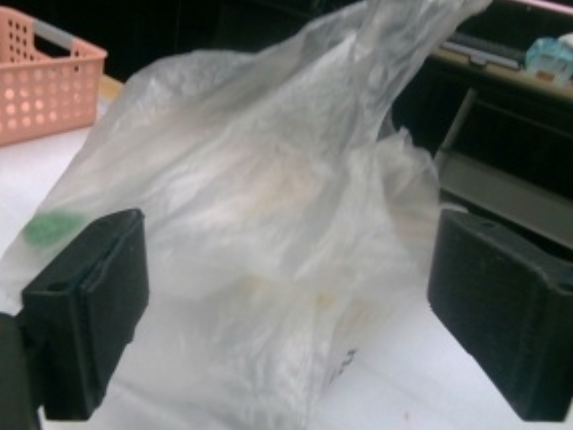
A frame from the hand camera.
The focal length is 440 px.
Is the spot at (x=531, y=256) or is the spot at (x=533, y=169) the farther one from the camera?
spot at (x=533, y=169)
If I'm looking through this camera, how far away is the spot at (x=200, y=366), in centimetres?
20.4
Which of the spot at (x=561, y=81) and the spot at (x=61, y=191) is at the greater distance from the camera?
spot at (x=561, y=81)
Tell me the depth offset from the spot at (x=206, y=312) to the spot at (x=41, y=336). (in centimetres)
-14.2
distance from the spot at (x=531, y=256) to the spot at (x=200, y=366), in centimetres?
16.3
